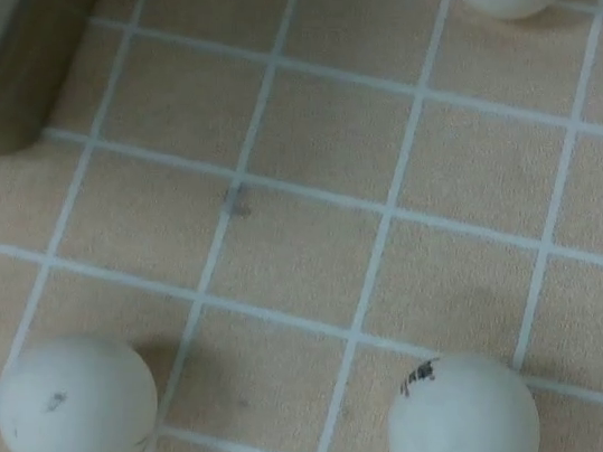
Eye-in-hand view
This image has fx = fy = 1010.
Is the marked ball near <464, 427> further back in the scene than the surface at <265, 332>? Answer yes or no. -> no
